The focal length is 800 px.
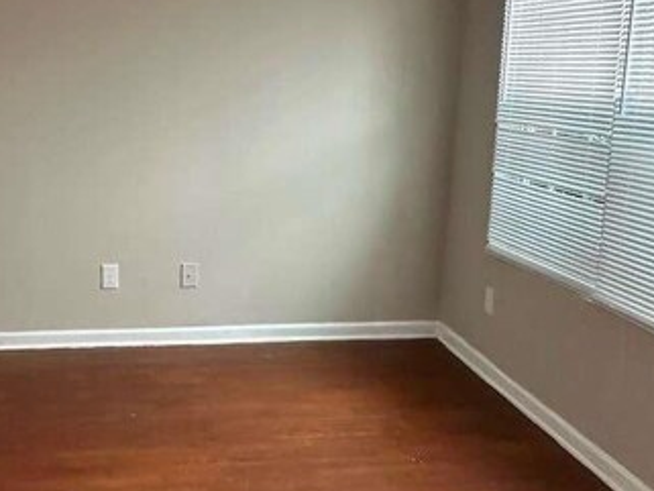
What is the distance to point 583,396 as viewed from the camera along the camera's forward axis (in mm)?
3068

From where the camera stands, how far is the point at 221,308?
406 cm

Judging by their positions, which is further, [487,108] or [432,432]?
[487,108]

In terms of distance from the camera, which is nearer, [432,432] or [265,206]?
[432,432]

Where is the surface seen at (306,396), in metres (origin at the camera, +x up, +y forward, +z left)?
(-0.65, 3.49, 0.10)

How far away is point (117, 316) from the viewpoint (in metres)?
3.92

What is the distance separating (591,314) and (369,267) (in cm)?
140

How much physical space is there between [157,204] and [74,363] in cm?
86

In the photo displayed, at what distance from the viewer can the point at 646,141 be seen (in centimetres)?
268

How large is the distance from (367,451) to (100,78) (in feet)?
6.77

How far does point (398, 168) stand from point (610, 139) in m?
1.38

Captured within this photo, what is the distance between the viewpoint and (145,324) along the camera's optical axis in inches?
156

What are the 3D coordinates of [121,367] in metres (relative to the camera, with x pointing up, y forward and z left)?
(-0.57, 3.65, 0.96)

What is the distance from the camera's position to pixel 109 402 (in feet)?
10.7

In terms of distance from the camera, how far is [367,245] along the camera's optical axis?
13.7 feet

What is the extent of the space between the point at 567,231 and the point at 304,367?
137 centimetres

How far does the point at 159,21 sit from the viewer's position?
3.66m

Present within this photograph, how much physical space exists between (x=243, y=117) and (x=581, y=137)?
5.17 feet

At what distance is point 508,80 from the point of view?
3.60 metres

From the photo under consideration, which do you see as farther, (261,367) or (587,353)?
(261,367)

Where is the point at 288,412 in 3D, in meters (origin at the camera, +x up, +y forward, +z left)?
(-0.69, 3.30, 0.17)
